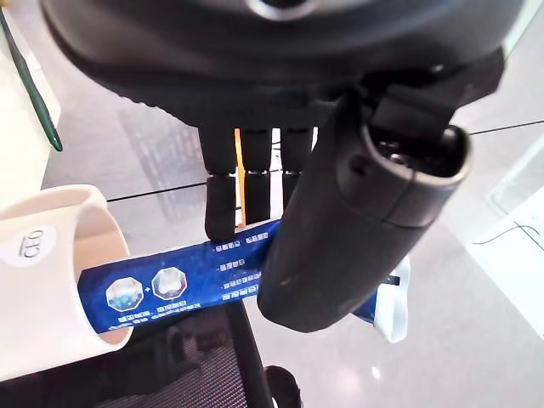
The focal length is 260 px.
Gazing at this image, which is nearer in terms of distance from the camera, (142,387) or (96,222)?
(96,222)

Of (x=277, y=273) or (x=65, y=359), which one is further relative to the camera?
(x=65, y=359)

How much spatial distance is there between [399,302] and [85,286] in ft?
0.407

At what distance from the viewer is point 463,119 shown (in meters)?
0.706

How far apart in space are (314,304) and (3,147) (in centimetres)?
34.5

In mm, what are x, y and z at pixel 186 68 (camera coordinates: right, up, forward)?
(-15, 25, 45)

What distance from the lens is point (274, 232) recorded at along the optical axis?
4.38 inches

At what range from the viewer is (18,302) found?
0.092 m

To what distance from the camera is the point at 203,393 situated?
13.90 inches

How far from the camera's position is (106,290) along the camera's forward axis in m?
0.105

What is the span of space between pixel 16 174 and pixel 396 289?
361 millimetres

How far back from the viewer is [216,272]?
0.352ft

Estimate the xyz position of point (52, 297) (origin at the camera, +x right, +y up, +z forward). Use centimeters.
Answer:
(-8.2, -3.1, 9.5)

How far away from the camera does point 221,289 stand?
10.8 cm

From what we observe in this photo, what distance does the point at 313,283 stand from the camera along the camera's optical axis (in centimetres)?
6.6

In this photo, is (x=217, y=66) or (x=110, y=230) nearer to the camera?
(x=217, y=66)

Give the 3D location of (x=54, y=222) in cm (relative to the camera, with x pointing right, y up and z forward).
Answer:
(-9.3, -0.4, 10.9)

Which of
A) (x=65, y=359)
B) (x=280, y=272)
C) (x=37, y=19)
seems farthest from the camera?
(x=37, y=19)

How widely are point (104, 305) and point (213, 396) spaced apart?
318mm

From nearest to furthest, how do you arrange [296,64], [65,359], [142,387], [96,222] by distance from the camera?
[296,64] < [65,359] < [96,222] < [142,387]

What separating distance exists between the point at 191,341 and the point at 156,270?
0.381 meters

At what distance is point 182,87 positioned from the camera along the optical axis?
0.168ft

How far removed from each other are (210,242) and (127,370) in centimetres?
45.9
